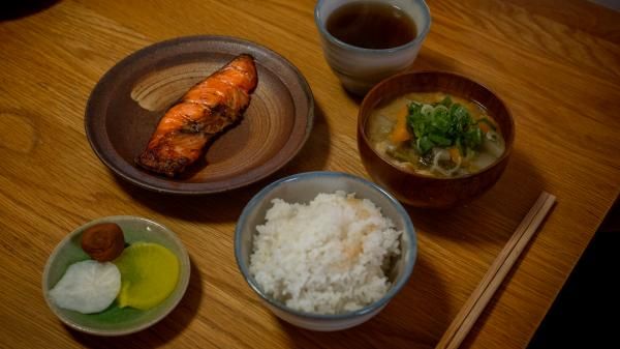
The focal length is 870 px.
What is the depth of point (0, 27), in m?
0.763
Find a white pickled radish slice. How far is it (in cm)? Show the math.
Position in the image: (87, 287)
Edges: (51, 298), (120, 275)
Size in pixels = sqrt((120 - 51)^2 + (298 - 275)^2) = 73 px
True size ≈ 4.7 cm
Depth = focal length * true size / size in pixels = 870 * 4.7 / 73 = 56.0 cm
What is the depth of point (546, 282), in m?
0.597
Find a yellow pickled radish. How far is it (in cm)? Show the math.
Position in the image: (146, 274)
Edges: (132, 307), (159, 244)
Size in pixels = sqrt((159 - 132)^2 + (307 - 244)^2) = 69 px
True size ≈ 4.4 cm
Depth = focal length * true size / size in pixels = 870 * 4.4 / 69 = 55.5 cm
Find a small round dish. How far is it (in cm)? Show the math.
Position in the image: (167, 82)
Edges: (87, 113), (312, 115)
Size in pixels = sqrt((312 - 87)^2 + (115 - 113)^2) = 225 px
True size ≈ 17.5 cm
Depth = focal length * true size / size in pixels = 870 * 17.5 / 225 = 67.7 cm
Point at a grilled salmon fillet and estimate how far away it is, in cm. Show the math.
Position in the image: (199, 117)
Edges: (149, 170), (253, 59)
Size in pixels = sqrt((253 - 149)^2 + (170 - 59)^2) = 152 px
True size ≈ 11.7 cm
Depth = focal length * true size / size in pixels = 870 * 11.7 / 152 = 67.0 cm
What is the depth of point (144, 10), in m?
0.784
